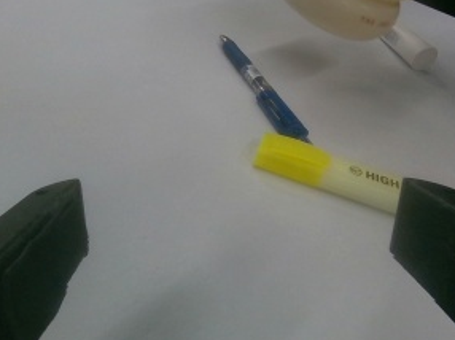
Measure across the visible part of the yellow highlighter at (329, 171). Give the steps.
Actual size ≈ 2.1 cm
Opposite edges: (324, 189), (335, 156)
Size in the image = √((335 - 324)² + (189 - 156)²) = 35 px
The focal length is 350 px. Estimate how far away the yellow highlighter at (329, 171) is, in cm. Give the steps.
Distance from the camera = focal length × actual size / size in the image = 350 × 2.1 / 35 = 21.0 cm
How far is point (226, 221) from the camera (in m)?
0.176
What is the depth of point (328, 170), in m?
0.196
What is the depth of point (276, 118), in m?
0.237
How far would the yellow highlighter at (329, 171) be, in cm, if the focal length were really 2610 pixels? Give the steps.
Distance from the camera = focal length × actual size / size in the image = 2610 × 2.1 / 35 = 156.6 cm
